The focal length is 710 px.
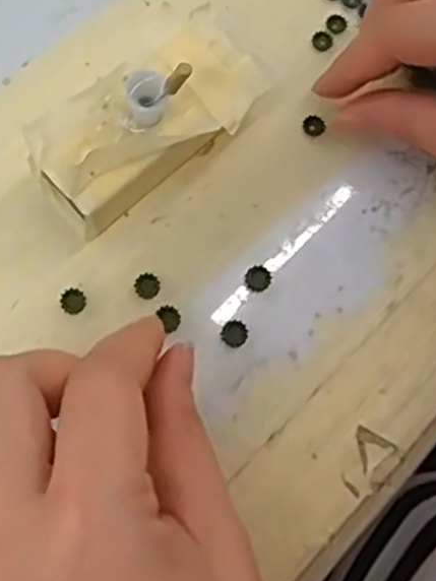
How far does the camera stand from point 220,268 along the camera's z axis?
25.9 cm

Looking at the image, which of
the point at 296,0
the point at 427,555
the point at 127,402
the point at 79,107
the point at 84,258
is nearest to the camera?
the point at 127,402

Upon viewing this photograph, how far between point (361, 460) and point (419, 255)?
74mm

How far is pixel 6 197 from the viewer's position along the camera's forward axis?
0.25 metres

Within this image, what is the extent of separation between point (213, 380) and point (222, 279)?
34mm

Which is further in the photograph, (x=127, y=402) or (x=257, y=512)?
(x=257, y=512)

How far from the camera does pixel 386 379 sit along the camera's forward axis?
26.0 cm

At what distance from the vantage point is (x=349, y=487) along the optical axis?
253 mm

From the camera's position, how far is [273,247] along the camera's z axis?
0.864ft

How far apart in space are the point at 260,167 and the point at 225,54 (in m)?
0.05

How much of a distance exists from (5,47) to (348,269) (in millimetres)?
156

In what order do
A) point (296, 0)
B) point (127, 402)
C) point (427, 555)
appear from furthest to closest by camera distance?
point (427, 555), point (296, 0), point (127, 402)

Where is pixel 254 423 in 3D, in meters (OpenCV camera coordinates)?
(0.012, 0.043, 0.254)

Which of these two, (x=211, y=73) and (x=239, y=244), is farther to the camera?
(x=239, y=244)

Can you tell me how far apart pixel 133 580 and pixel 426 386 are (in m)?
0.14

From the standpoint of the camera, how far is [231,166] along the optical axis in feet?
0.87

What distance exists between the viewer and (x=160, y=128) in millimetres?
232

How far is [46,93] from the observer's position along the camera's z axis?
0.26 metres

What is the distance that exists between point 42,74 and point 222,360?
127mm

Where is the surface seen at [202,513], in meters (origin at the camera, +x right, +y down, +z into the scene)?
(-0.004, 0.054, 0.191)

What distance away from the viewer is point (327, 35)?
0.910 feet

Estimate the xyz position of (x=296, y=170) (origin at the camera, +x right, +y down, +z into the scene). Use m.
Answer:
(0.029, -0.046, 0.268)
